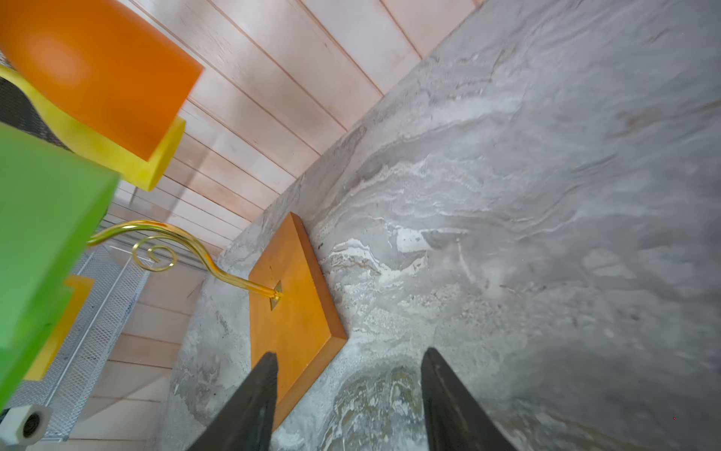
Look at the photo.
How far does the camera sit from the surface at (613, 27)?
Looking through the camera, the surface at (613, 27) is about 0.150 m away.
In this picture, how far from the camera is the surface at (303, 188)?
The camera is separated from the surface at (303, 188) by 0.430 m.
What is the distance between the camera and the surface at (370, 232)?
The distance from the camera to the surface at (370, 232) is 0.248 m.
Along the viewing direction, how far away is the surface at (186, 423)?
The surface at (186, 423) appears at a camera distance of 0.408 m.
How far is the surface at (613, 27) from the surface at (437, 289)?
The vector from the surface at (613, 27) to the surface at (437, 289) has a length of 0.181 m.
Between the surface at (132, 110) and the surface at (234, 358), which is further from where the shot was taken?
Checking the surface at (234, 358) against the surface at (132, 110), the farther from the camera turns out to be the surface at (234, 358).
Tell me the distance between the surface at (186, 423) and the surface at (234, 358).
Straight-line distance, the surface at (186, 423) to the surface at (234, 358): 0.157 m.
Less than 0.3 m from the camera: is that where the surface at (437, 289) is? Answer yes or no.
Yes.
